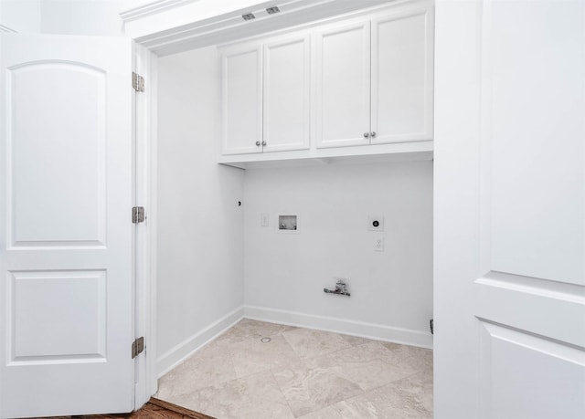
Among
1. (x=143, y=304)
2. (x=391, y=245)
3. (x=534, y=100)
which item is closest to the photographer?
(x=534, y=100)

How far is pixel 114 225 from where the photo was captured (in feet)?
4.87

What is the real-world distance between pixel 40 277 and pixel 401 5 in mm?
2717

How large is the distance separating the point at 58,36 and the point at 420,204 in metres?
2.53

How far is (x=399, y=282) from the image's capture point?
7.72ft

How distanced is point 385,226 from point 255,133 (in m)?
1.34

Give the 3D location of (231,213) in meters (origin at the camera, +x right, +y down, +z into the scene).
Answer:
(-0.57, 0.03, 2.66)

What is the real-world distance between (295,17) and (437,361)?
5.02 feet

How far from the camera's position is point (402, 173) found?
2.33 m

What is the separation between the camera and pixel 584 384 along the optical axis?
0.69m

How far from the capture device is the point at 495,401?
2.79 feet

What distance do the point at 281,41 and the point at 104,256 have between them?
1.98 m

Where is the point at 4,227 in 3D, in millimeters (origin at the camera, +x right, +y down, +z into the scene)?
(-1459, 93, 1424)

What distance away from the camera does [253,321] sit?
2762 mm

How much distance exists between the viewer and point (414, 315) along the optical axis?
7.54ft

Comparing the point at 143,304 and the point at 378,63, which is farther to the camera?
the point at 378,63

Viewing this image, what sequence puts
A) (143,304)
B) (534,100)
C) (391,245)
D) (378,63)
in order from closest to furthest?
1. (534,100)
2. (143,304)
3. (378,63)
4. (391,245)

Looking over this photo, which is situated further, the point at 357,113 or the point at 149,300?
the point at 357,113

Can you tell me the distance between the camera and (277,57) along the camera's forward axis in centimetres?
225

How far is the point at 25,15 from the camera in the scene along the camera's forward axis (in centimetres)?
168

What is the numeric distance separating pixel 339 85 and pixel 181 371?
2.31 metres

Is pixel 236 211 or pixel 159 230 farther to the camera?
pixel 236 211

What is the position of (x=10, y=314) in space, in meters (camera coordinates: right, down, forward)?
(-1.43, 0.53, 1.43)
